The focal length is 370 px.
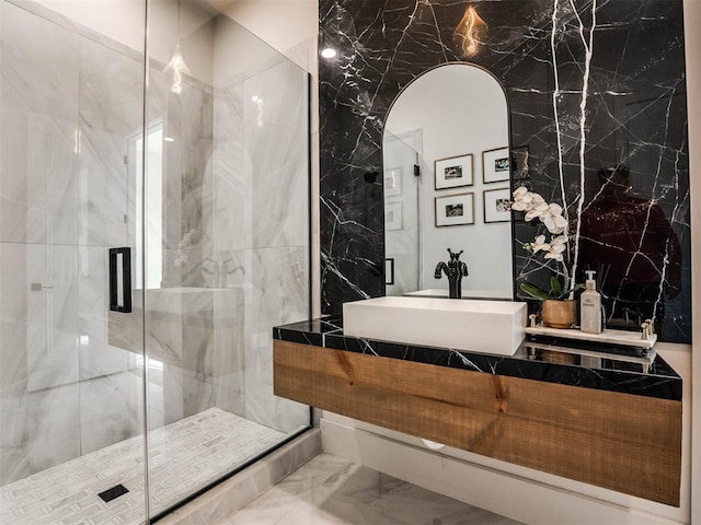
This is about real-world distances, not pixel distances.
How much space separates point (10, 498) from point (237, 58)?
219 cm

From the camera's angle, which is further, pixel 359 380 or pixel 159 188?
pixel 159 188

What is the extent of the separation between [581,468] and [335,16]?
2340mm

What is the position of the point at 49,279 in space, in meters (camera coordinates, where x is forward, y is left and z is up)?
(1.61, 1.30, -0.07)

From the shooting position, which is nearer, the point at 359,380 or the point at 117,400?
the point at 359,380

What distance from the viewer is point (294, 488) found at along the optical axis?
1814 mm

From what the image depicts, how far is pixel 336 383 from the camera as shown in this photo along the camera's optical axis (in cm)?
141

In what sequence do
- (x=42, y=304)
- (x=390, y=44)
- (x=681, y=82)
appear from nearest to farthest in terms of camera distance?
(x=681, y=82)
(x=42, y=304)
(x=390, y=44)

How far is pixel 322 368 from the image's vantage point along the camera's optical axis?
145 centimetres

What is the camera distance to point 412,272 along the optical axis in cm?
186

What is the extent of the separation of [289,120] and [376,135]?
535 millimetres

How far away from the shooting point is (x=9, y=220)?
4.94 feet

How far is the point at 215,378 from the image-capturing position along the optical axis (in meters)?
1.92

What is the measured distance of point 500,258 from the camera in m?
1.61

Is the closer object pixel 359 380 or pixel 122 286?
pixel 359 380

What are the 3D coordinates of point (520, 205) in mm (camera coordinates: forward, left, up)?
(1456, -669, 226)

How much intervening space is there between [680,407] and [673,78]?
1.12 m

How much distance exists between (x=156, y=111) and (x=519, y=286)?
179 cm

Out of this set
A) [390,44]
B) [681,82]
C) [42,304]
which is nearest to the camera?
[681,82]

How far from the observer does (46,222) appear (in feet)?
5.24

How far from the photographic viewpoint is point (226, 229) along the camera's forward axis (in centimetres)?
191

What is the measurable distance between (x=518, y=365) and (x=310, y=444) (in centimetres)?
145

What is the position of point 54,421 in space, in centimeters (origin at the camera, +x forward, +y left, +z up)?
(164, 131, -71)
